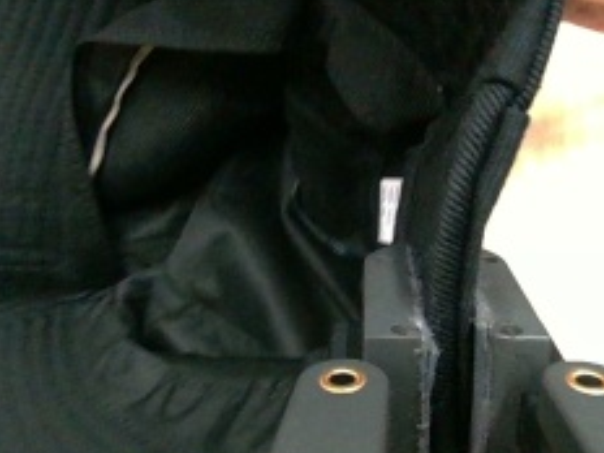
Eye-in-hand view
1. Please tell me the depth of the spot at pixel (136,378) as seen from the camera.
The spot at pixel (136,378) sits about 0.255 m away.
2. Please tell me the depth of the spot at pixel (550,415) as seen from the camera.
The spot at pixel (550,415) sits about 0.064 m away.
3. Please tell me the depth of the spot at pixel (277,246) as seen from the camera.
The spot at pixel (277,246) sits about 0.276 m away.
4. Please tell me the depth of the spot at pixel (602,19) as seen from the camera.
The spot at pixel (602,19) sits about 0.263 m away.
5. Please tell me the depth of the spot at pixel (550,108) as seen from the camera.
The spot at pixel (550,108) sits about 0.334 m away.
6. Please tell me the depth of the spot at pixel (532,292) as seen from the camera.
The spot at pixel (532,292) sits about 0.248 m away.
